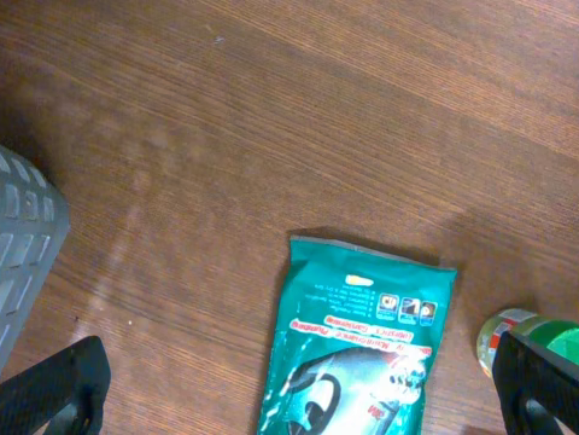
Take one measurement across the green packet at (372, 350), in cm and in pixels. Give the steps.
Actual span ≈ 12.8 cm
Edges: (276, 332), (432, 362)
Span in pixels = sqrt((432 - 276)^2 + (362 - 332)^2) = 159 px
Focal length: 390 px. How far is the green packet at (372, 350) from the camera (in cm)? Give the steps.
Distance from the camera = focal length * actual span / span in pixels = 390 * 12.8 / 159 = 31.4 cm
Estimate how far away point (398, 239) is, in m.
0.342
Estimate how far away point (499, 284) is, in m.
0.343
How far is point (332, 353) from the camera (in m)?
0.313
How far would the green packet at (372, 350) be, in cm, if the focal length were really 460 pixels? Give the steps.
Distance from the camera = focal length * actual span / span in pixels = 460 * 12.8 / 159 = 37.0 cm
